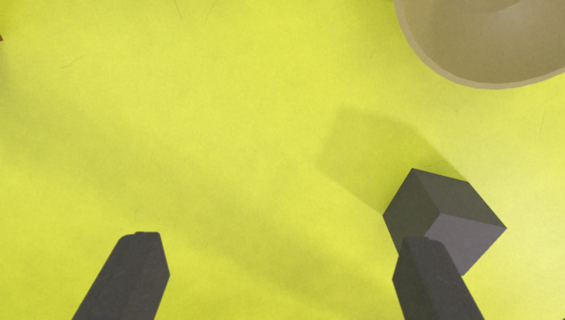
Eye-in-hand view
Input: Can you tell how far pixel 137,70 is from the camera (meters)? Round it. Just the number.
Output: 0.18
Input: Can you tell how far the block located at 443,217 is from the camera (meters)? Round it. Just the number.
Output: 0.19
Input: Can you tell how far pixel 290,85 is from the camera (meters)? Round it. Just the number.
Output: 0.19
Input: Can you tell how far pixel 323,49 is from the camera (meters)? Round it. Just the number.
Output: 0.18
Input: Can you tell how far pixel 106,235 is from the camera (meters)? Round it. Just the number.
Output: 0.25
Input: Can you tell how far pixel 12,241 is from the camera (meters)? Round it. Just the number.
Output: 0.25
